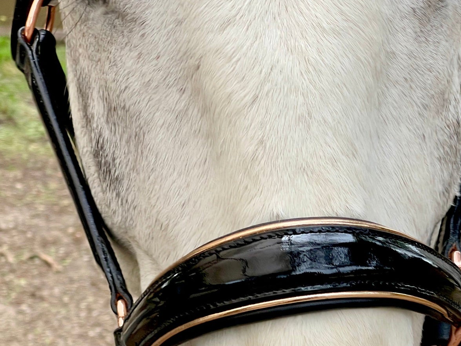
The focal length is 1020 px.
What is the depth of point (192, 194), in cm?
59.7
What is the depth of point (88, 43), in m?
0.65
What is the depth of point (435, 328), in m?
0.73
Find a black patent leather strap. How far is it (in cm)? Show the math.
Position in the image: (292, 284)
Endpoints: (133, 306), (457, 267)
Size in pixels = √((457 - 133)² + (306 - 267)²) = 326 px
Physical size ≈ 18.0 cm
Distance = focal length · physical size / size in pixels = 1020 · 18.0 / 326 = 56.3 cm
